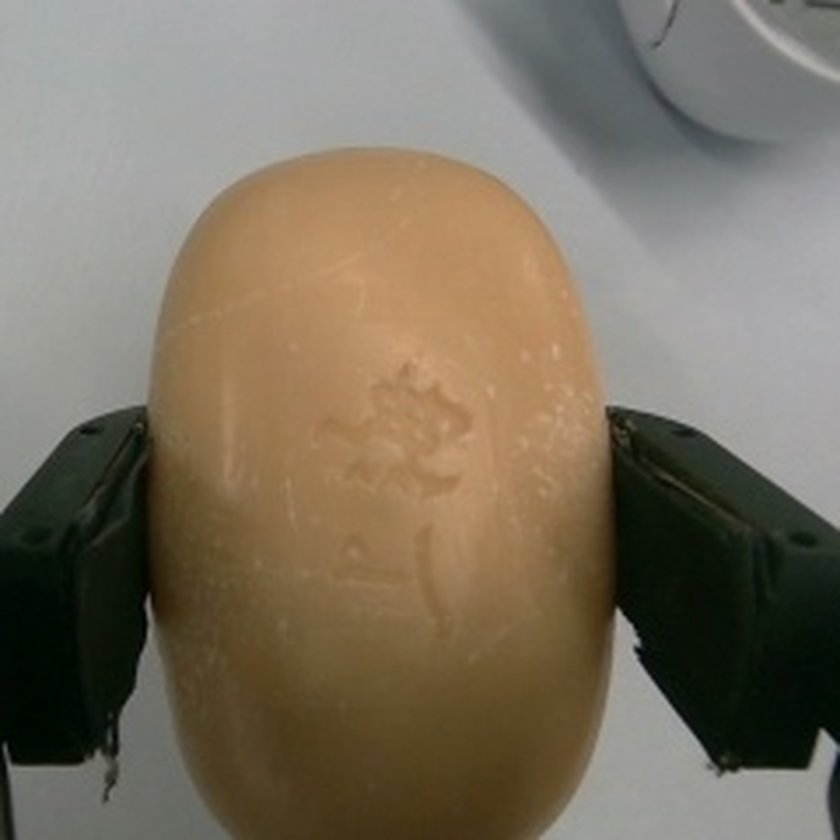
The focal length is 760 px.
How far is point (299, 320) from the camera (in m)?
0.075
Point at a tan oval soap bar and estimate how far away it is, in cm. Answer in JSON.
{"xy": [383, 519], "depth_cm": 7.1}
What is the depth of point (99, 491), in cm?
7.5
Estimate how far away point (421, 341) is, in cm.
7.3
